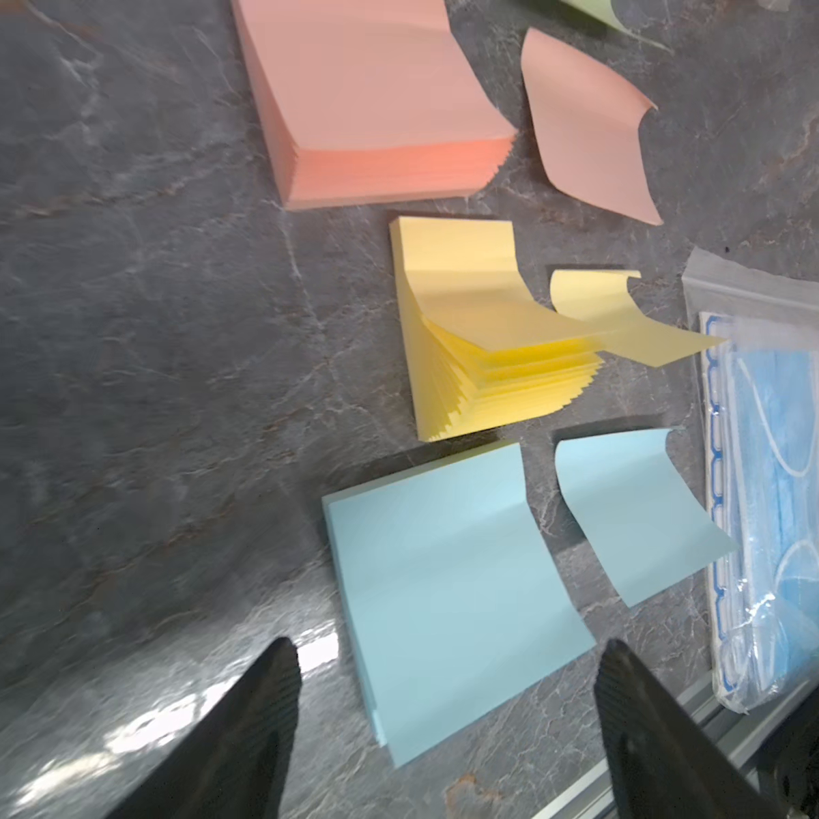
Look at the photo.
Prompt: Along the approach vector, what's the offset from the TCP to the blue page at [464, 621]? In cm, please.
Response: 4.4

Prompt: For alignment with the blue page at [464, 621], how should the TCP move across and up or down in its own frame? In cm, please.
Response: 0.8 to the right, then 4.2 down

